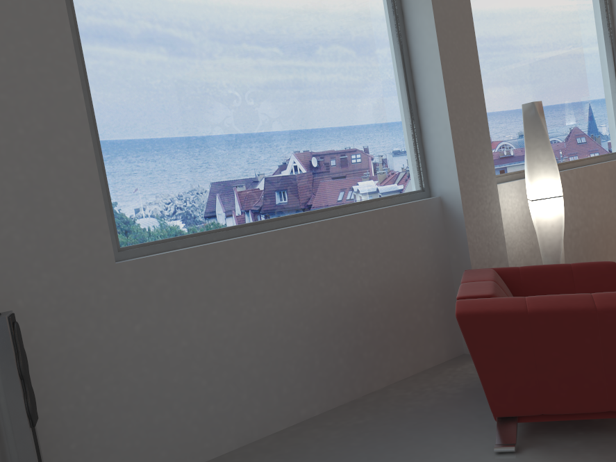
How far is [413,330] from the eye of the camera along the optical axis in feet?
14.3

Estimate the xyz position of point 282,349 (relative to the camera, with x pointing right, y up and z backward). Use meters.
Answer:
(-0.16, -0.72, -3.78)

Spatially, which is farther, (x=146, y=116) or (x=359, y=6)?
(x=359, y=6)

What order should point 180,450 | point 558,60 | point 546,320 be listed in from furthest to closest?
point 558,60 → point 180,450 → point 546,320

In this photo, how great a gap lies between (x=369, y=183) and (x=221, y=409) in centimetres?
182

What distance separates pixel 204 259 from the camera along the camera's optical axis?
353 cm

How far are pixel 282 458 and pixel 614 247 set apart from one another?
3983 millimetres

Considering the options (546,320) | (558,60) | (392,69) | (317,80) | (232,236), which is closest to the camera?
(546,320)

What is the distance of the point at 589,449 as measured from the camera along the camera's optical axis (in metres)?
2.85

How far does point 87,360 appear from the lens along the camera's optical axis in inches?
125

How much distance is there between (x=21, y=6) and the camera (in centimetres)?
306

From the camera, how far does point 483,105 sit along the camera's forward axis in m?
4.52

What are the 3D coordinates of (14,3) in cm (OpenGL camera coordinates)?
(-143, 111, -304)

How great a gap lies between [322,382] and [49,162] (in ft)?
6.79

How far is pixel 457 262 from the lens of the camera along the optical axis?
4510 millimetres

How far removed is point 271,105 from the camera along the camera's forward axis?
394 centimetres

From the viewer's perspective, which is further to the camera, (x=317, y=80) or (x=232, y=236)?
(x=317, y=80)

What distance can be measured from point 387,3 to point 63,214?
276cm

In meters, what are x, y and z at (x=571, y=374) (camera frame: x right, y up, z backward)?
(1.27, -0.69, -2.93)

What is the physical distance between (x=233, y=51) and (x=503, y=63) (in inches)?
98.9

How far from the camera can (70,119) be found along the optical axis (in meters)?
3.16

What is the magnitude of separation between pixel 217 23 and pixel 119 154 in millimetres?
1028

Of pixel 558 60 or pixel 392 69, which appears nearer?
pixel 392 69
